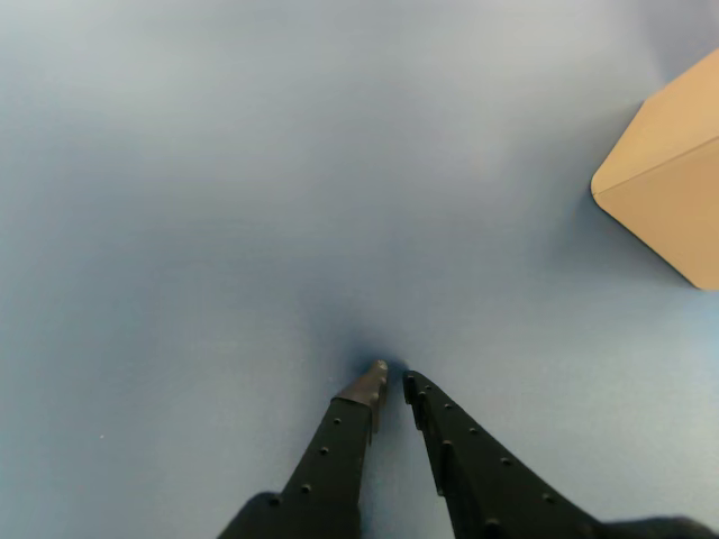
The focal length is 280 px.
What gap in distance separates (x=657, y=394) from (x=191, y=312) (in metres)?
0.22

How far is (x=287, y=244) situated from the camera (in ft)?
0.42

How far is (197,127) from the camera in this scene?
133mm

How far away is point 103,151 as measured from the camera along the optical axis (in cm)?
13.1

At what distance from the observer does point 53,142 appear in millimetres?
131

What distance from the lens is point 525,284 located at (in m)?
0.13

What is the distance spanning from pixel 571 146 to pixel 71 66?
0.26 m

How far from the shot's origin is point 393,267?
0.13m

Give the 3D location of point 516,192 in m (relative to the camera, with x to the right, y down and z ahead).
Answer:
(0.081, -0.038, 0.136)

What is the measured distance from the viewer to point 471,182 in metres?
0.13

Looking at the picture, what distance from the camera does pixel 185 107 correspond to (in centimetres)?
13.4

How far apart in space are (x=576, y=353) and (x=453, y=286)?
0.07m

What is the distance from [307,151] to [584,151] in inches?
5.50

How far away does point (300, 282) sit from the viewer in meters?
0.13

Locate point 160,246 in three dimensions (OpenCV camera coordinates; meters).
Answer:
(-0.089, -0.011, 0.128)

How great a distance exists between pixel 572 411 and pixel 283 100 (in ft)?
0.66

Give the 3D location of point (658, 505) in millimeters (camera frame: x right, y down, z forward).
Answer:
(148, 114, 126)

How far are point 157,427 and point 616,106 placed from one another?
27.2cm
